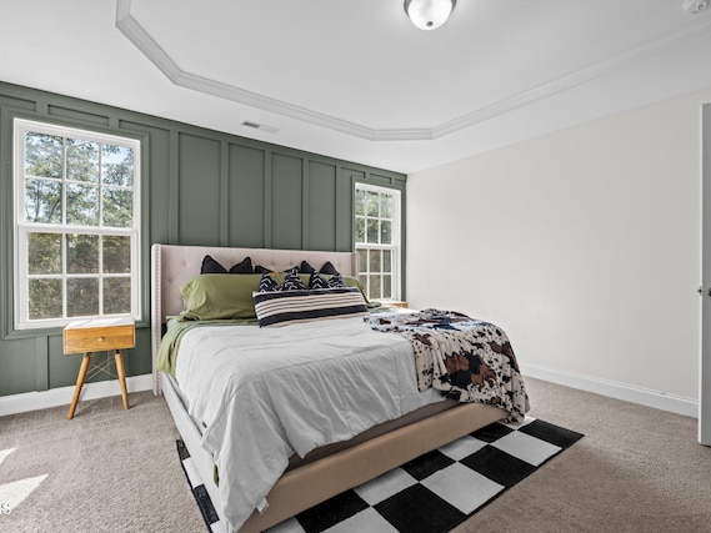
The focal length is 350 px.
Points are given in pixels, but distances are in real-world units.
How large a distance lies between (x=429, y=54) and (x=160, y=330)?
120 inches

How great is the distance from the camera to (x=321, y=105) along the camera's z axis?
3166mm

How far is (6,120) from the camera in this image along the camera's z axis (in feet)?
8.94

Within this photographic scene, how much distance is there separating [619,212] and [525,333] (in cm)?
146

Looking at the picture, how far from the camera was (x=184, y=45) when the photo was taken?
2.35 metres

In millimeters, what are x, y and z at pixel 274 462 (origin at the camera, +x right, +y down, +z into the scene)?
(-317, 774, 1403)

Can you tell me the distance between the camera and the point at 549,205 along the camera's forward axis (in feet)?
11.4

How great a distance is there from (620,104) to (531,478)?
296 centimetres

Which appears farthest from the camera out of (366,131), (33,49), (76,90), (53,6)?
(366,131)

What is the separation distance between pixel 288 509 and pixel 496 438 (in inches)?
56.2

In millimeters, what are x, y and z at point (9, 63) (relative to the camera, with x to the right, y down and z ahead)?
(-2329, -1375, 2475)

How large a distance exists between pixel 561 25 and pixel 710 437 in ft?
8.91

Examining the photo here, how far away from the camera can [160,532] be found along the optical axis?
150cm

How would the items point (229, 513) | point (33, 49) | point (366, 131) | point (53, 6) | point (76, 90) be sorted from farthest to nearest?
point (366, 131) > point (76, 90) > point (33, 49) > point (53, 6) > point (229, 513)

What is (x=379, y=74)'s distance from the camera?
2.66m

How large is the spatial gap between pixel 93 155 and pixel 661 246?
4817 mm

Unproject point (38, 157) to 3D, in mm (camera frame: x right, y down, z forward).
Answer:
(-2513, -864, 2903)

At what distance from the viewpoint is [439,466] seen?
6.35 ft

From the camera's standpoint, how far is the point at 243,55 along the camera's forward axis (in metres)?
2.44

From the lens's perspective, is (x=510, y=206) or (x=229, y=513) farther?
(x=510, y=206)

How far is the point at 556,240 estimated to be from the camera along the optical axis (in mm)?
3421

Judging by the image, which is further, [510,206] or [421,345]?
[510,206]

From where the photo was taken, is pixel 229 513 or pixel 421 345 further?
pixel 421 345
